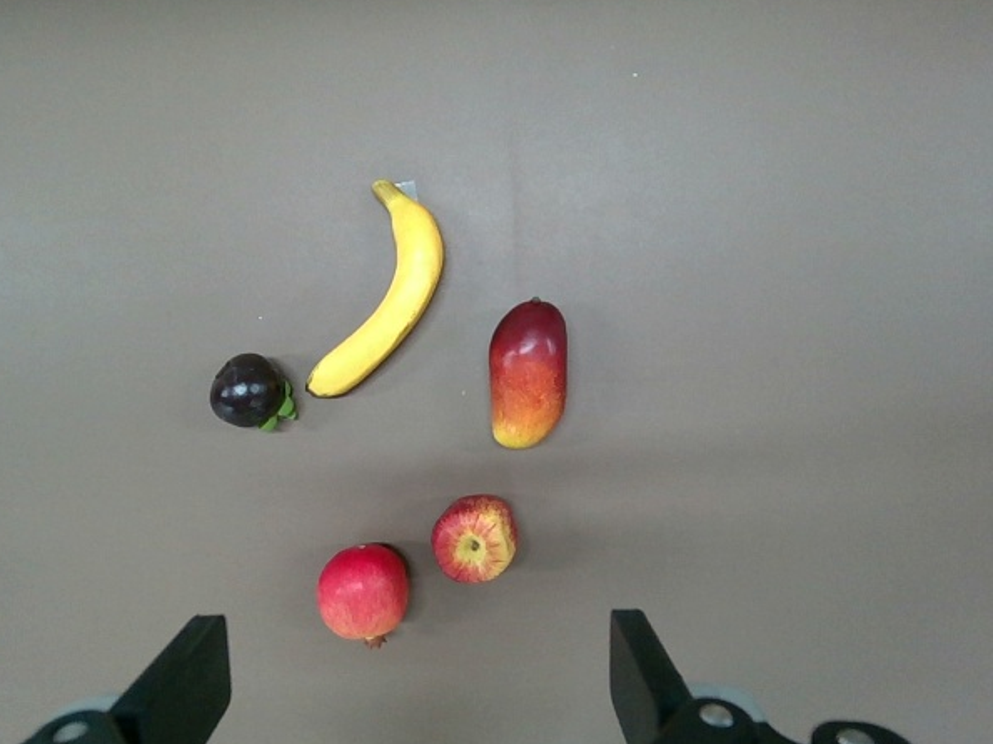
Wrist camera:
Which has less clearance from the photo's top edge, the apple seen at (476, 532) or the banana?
The banana
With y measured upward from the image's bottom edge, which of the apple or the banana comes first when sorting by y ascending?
The apple
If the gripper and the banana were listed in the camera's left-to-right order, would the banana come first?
Yes
